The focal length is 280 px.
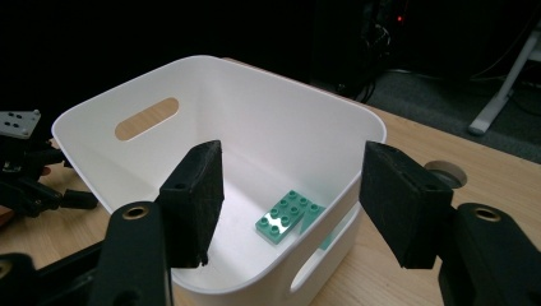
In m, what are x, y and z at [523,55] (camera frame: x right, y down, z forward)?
(1.182, -0.453, 1.283)

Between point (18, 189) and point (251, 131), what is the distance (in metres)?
0.267

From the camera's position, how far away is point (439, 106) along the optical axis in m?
1.512

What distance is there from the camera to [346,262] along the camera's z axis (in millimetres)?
278

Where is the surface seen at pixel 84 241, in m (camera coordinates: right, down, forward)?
(-0.220, 0.106, 0.327)

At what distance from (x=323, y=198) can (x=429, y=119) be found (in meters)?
1.379

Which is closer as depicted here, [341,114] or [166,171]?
[341,114]

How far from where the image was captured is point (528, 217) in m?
0.295

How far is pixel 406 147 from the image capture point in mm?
392

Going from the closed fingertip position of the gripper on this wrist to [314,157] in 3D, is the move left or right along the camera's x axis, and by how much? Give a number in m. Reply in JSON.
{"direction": "right", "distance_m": 0.039}

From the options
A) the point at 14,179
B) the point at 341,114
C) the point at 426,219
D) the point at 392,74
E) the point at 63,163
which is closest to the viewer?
the point at 426,219

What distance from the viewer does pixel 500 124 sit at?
4.442ft

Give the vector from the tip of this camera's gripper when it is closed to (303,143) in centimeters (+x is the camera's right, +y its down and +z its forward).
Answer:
(2.7, -1.6, 18.3)

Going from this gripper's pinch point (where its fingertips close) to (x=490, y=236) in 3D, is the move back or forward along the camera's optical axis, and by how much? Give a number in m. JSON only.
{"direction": "back", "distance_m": 0.053}

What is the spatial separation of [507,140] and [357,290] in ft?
4.737

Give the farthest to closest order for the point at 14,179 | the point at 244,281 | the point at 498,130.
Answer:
1. the point at 498,130
2. the point at 14,179
3. the point at 244,281

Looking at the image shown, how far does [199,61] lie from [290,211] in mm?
206

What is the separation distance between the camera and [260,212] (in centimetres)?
33.0

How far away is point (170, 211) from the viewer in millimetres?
73

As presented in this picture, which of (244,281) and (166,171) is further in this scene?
(166,171)

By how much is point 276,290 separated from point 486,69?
1.958 meters

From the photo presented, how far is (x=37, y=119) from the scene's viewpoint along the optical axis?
330 millimetres

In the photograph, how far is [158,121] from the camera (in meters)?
0.516

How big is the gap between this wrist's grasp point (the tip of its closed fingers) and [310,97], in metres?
0.155

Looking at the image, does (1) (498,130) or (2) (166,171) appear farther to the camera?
(1) (498,130)

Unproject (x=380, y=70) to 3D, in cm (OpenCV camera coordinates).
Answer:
(68.1, -50.3, 169.5)

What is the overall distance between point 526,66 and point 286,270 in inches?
82.93
